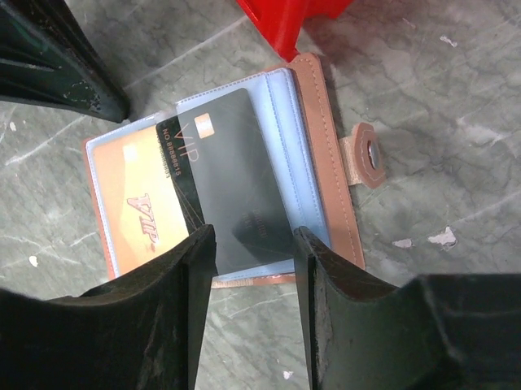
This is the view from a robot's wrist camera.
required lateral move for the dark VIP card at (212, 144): left
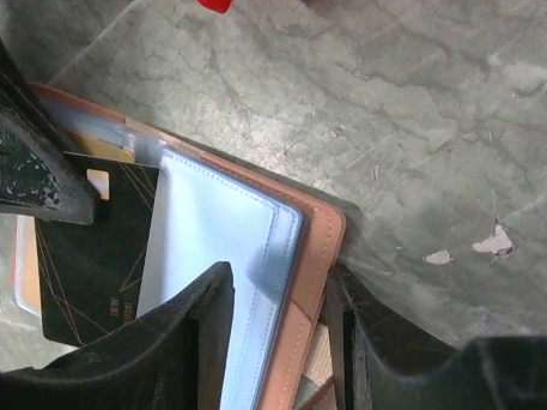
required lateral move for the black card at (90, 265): left
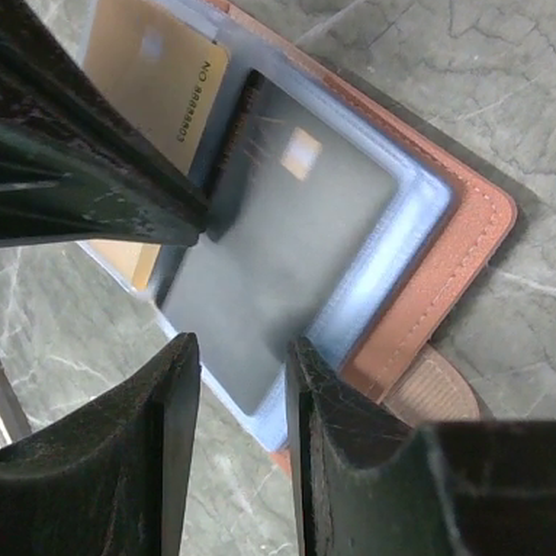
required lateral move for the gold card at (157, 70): left
